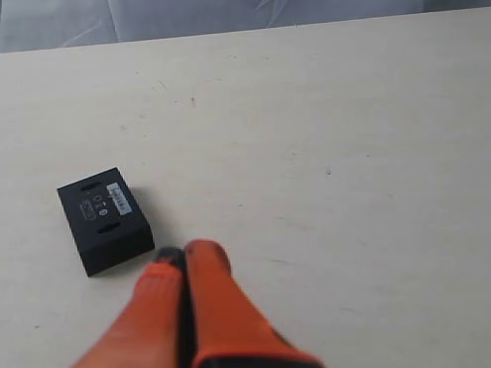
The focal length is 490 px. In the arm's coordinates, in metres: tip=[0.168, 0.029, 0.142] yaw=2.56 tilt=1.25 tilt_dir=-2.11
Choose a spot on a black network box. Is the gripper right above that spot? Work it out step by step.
Black network box: pixel (103, 217)
Where the gripper would land: below the image
Offset right in the image ≈ -0.076 m
Offset up in the image ≈ 0.182 m
Image right, in the arm's axes = (cos(yaw), sin(yaw)) = (cos(2.56), sin(2.56)) = (-0.836, 0.549)
Image up, in the arm's axes = (-sin(yaw), cos(yaw)) = (-0.549, -0.836)
Move = offset right * image right + offset up * image up = -0.076 * (-0.836, 0.549) + 0.182 * (-0.549, -0.836) = (-0.036, -0.194) m
Target = tip + move = (0.168, 0.029) + (-0.036, -0.194) = (0.132, -0.165) m
Distance to move = sqrt((-0.036)^2 + (-0.194)^2) = 0.197 m
Lined up (within 0.02 m)? 0.197 >= 0.02, so no
